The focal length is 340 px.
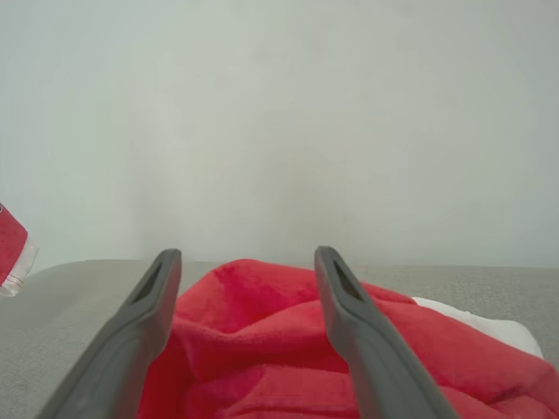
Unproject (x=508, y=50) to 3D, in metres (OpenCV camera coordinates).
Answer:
(0.270, -0.188, 0.408)

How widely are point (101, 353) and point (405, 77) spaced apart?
0.48 meters

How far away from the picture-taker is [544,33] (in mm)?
392

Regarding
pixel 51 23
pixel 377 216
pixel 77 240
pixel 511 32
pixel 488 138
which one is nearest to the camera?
pixel 511 32

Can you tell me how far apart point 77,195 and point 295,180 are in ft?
1.71

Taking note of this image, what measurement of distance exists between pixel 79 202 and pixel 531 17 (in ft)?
2.77

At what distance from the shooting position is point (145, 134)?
628mm

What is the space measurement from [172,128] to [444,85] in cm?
43.8

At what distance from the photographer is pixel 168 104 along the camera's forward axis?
0.59 metres

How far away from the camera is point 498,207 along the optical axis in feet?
1.53

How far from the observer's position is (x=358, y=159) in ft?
1.67

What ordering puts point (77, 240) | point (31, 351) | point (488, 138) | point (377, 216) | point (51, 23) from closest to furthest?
point (31, 351) → point (488, 138) → point (377, 216) → point (51, 23) → point (77, 240)

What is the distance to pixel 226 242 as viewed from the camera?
0.64 metres

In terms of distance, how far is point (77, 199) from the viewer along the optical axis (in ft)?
2.41

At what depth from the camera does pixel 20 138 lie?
725mm

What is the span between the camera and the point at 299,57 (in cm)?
49.0

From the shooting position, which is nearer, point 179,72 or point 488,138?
point 488,138

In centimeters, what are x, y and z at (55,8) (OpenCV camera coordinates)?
(-42.6, -38.4, 60.6)

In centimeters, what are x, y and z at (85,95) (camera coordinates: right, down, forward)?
(-38.8, -22.9, 64.8)

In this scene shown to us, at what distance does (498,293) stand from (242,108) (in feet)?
1.40

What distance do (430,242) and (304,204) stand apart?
200mm

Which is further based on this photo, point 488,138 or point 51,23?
point 51,23

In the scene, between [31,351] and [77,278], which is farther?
[77,278]
